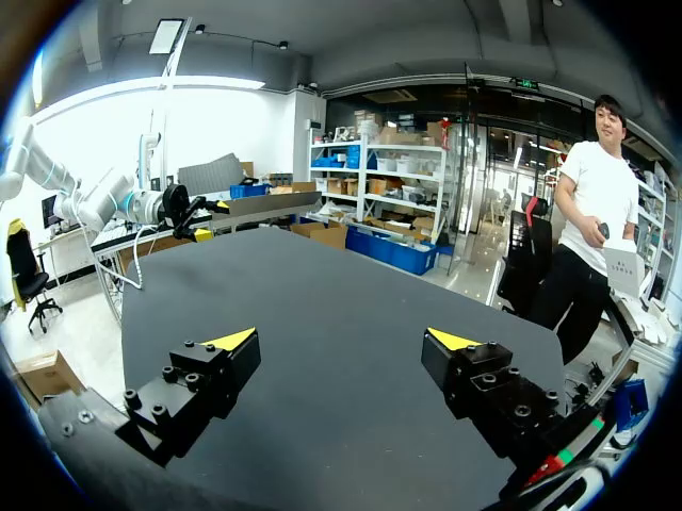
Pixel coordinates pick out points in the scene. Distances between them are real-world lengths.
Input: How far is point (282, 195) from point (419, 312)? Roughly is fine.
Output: ~207 cm
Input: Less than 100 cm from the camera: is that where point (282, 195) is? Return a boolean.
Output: false
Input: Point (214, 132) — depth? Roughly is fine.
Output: Estimated at 258 cm.
